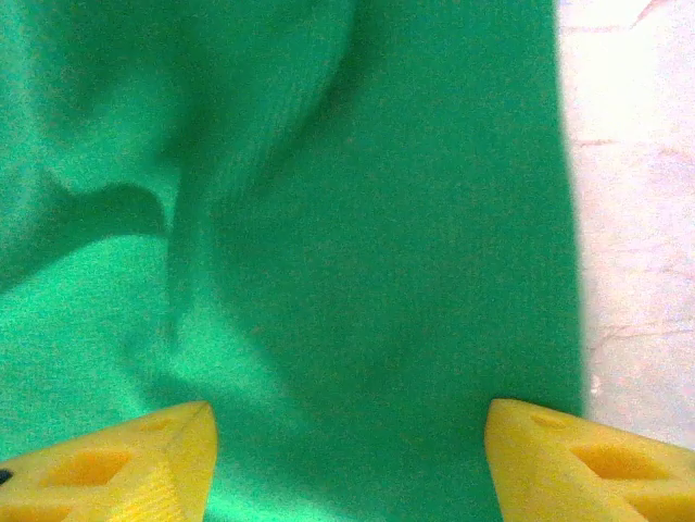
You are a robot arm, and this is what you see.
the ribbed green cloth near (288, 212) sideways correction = 1.3 cm left
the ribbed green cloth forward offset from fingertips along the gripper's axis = 1.9 cm
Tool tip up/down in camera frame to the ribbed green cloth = up
